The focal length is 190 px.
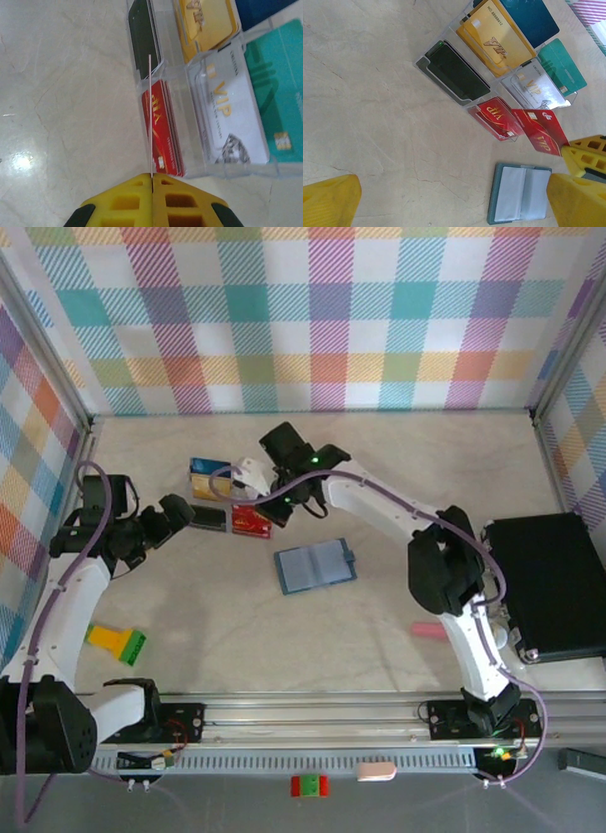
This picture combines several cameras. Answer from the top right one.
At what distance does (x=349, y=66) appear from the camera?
0.211 meters

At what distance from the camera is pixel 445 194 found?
0.273m

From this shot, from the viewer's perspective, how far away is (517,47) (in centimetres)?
22.1

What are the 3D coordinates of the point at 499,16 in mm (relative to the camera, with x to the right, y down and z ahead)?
(52, -106, 201)

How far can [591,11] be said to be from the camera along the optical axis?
0.459m

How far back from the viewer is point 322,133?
198 mm

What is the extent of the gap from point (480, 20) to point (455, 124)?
0.145m

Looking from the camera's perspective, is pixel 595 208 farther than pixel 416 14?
No

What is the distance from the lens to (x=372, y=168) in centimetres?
22.3

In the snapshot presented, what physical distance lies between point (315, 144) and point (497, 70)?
231 mm

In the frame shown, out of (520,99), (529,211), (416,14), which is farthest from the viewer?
(529,211)

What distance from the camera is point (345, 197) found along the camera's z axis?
0.081m

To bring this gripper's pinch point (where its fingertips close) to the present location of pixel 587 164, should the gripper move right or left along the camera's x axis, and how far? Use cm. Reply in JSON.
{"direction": "right", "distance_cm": 13.9}

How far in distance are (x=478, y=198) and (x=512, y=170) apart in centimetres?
7.7

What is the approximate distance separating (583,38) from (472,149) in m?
0.431

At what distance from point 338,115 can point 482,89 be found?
0.577 ft

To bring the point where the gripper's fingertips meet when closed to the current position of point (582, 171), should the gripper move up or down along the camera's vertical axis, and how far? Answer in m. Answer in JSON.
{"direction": "down", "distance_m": 0.024}

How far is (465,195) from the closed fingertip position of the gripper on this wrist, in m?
0.219

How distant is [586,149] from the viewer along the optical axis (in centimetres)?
20.0

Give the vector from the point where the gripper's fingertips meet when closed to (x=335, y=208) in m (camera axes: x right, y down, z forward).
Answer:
(-0.048, 0.004, -0.018)

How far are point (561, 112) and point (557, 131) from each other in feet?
0.818

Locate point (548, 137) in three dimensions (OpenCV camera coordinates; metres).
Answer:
(0.119, 0.029, 0.227)

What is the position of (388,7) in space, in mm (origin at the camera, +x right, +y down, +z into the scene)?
(-80, -134, 233)

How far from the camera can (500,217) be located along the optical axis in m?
0.315

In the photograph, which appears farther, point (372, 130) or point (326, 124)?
point (372, 130)

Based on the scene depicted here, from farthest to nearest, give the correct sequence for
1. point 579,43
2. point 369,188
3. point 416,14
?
point 579,43
point 416,14
point 369,188

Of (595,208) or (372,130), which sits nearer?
(595,208)
